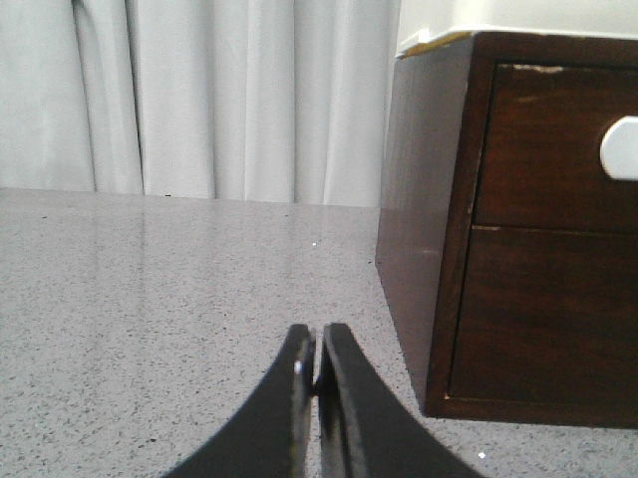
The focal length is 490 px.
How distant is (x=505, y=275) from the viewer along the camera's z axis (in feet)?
0.86

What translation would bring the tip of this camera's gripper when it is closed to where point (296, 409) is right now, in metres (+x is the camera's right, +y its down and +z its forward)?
(-0.003, -0.003, -0.039)

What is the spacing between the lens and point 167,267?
47.9 cm

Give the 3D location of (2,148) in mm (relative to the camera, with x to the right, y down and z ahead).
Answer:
(-460, -102, 720)

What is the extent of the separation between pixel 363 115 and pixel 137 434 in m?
0.55

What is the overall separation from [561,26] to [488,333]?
0.522 feet

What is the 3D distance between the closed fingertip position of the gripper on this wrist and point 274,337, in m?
0.25

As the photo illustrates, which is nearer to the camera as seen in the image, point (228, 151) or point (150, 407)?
point (150, 407)

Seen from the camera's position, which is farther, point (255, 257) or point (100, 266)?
point (255, 257)

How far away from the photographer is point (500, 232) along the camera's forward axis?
25.5 cm

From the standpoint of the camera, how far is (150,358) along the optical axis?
0.33 m

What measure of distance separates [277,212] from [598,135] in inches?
19.51

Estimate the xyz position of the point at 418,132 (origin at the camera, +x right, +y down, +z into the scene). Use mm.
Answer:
(69, -60, 343)

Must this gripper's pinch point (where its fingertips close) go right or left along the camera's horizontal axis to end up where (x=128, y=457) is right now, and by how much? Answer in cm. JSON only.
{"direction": "left", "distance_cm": 9.3}

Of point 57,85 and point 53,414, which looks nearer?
point 53,414

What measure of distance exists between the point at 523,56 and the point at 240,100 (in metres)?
0.53

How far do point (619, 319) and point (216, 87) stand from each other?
1.948ft

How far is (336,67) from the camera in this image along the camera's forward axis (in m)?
0.69

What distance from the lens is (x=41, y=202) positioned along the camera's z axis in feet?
2.20

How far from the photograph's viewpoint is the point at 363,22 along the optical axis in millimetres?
677

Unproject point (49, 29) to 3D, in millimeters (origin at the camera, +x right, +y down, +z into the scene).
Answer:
(-362, -255, 666)

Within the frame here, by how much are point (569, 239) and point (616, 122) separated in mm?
61

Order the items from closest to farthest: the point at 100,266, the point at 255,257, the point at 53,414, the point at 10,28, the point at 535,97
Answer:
the point at 535,97 → the point at 53,414 → the point at 100,266 → the point at 255,257 → the point at 10,28

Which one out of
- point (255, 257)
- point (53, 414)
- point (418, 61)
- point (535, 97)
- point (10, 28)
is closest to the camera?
point (535, 97)

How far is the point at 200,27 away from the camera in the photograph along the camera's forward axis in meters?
0.67

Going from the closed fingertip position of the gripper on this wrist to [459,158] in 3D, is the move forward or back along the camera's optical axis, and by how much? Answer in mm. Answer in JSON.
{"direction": "forward", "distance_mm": 131}

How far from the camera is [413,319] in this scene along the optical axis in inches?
12.70
